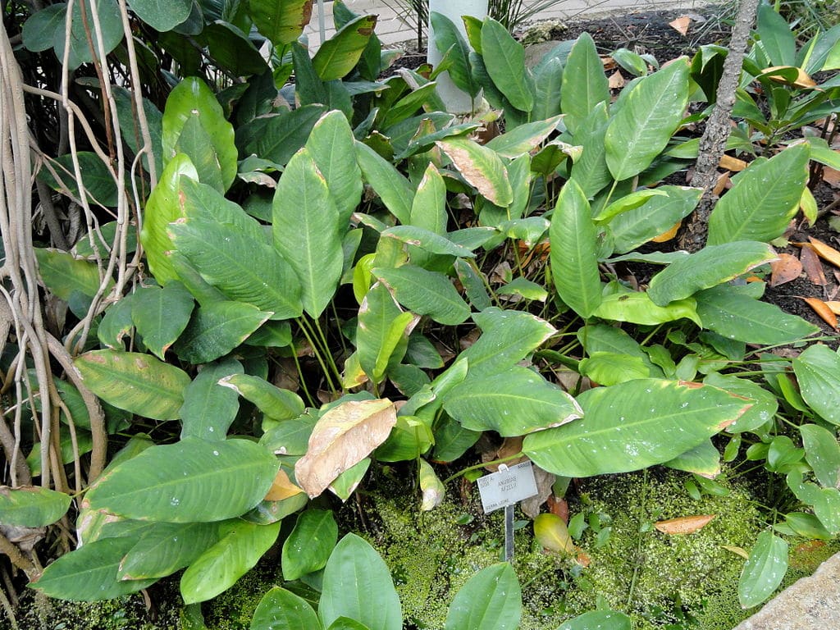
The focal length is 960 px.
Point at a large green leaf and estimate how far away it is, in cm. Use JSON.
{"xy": [633, 427], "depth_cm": 124.1}
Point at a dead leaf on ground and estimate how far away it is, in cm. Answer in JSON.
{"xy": [344, 441], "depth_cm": 121.2}
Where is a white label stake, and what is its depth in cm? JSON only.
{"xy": [508, 495], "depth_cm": 133.0}
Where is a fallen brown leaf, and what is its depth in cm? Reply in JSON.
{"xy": [684, 524], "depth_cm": 143.6}
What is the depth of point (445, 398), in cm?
132.6
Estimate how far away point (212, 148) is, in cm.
143.4
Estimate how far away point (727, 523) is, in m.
1.441
